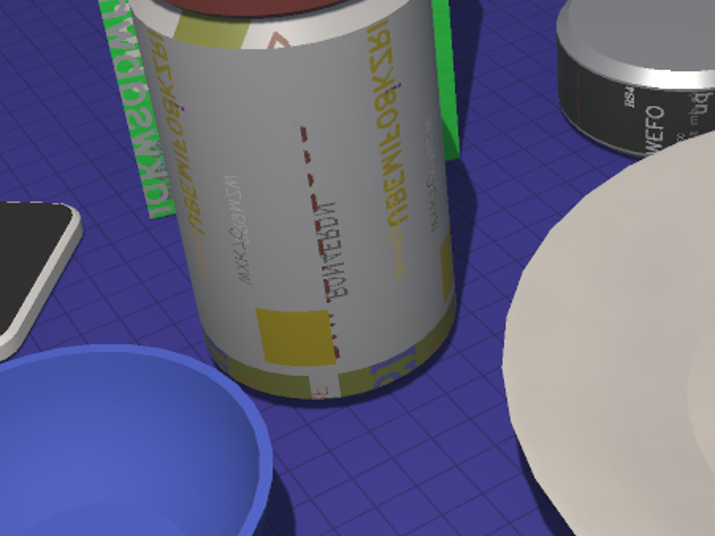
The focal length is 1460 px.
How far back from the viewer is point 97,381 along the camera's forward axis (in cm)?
37.8

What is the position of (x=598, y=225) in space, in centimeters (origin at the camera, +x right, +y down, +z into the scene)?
(7.0, -1.2, 41.9)

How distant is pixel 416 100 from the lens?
35.8 centimetres

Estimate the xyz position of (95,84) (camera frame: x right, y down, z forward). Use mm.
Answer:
(-97, -68, 553)

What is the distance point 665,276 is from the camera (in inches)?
16.33

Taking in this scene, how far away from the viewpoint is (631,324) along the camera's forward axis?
40.0 centimetres

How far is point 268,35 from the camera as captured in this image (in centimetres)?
33.0

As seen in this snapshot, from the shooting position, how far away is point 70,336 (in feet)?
1.438

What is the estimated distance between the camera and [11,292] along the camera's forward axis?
44.5cm

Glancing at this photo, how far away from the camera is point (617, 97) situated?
0.466m

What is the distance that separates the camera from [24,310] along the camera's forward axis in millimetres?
439

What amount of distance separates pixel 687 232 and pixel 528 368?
0.083m

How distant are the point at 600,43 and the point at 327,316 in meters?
0.154

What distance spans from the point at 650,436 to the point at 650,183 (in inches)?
3.72

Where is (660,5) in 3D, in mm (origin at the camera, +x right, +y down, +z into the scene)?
(103, -89, 489)
